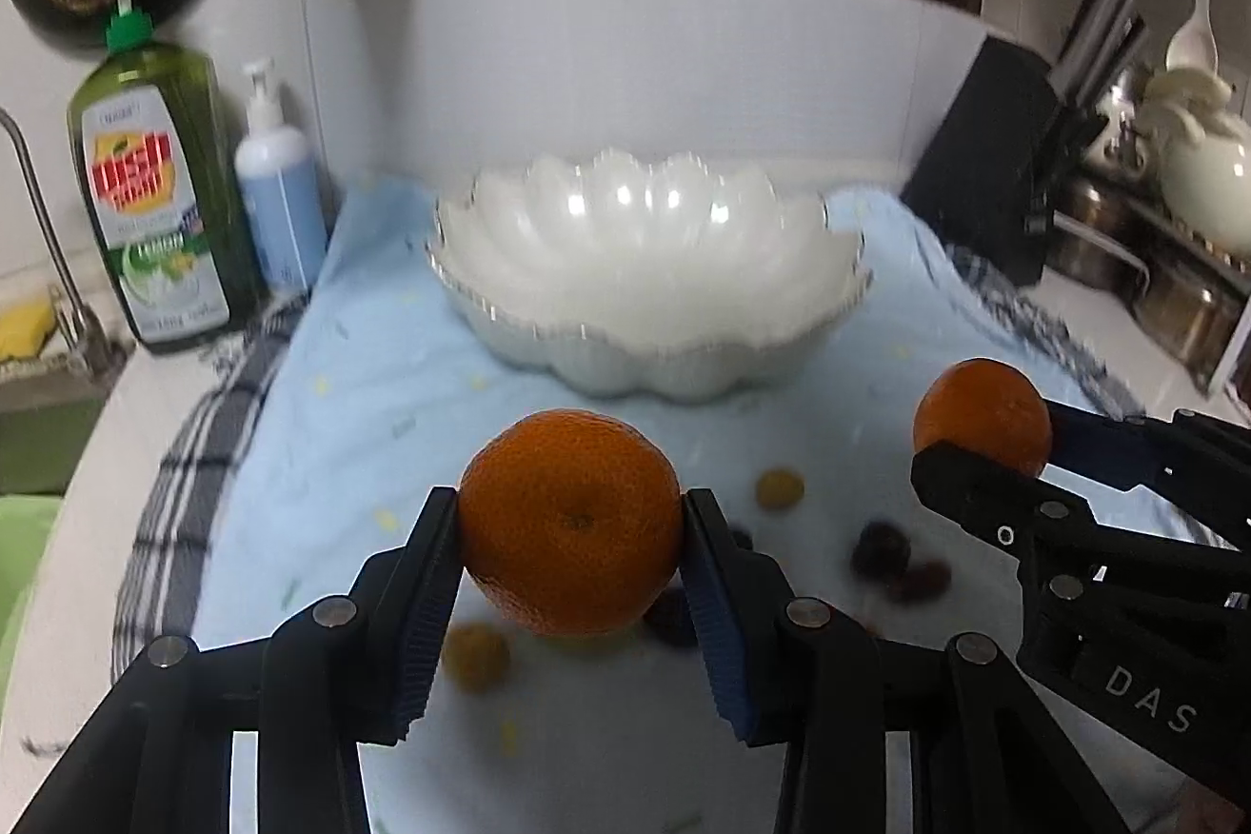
<question>Suppose we store range-from-camera for the dish soap bottle at [278, 176] and the orange at [568, 503]. Which gets the maximum of the two ranges, the dish soap bottle at [278, 176] or the orange at [568, 503]?</question>
<answer>The dish soap bottle.</answer>
<question>Using screen coordinates where y increases downward, is the dy needed to move a cursor from the orange at [568, 503] to the dish soap bottle at [278, 176] negative or positive?</question>
<answer>Negative.</answer>
<question>Would the left-right distance between the orange at [568, 503] and the dish soap bottle at [278, 176] start shrinking if the orange at [568, 503] rolled toward the right of the picture?</question>
<answer>No.</answer>
<question>If objects are stored in an array ordered by image column, with index 0 at the left, which gets index 0: the dish soap bottle at [278, 176] or the orange at [568, 503]?</question>
<answer>The dish soap bottle.</answer>
